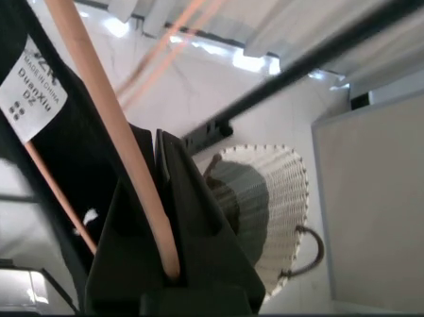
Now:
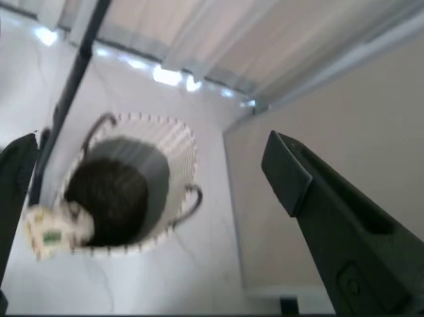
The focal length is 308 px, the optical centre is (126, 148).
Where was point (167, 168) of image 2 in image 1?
[266, 192]
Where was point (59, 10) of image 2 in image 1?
[134, 0]
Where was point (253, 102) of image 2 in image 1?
[348, 85]
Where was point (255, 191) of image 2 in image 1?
[352, 198]
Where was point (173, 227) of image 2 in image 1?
[288, 279]
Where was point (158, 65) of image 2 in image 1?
[239, 50]
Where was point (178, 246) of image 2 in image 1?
hidden
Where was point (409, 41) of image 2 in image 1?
out of view
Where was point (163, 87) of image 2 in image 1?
[244, 74]
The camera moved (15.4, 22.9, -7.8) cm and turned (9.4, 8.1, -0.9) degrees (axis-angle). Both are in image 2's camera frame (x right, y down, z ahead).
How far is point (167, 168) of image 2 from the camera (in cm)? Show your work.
Same point in image 1: (266, 192)
Lens distortion: small
Corrected for the turn = (266, 192) rotated by (-9.4, -8.1, 0.9) degrees = (219, 243)
Parallax in y = 243 - 168 = 75 px
Pixels from centre = 243 - 148 = 95 px
Depth = (focal length × move down - pixels from centre × move ahead) / parallax = (308 × 22.9 - 95 × (-7.8)) / 75 = (7053.2 - (-741)) / 75 = 7794.2 / 75 = 103.9 cm
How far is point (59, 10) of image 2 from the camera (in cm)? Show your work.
Same point in image 1: (134, 0)
Lens distortion: small
Corrected for the turn = (134, 0) rotated by (-9.4, -8.1, 0.9) degrees = (93, 57)
Parallax in y = 57 - 10 = 47 px
Pixels from centre = 57 - 148 = -91 px
Depth = (focal length × move down - pixels from centre × move ahead) / parallax = (308 × 22.9 - (-91) × (-7.8)) / 47 = (7053.2 - 709.8) / 47 = 6343.4 / 47 = 135.0 cm
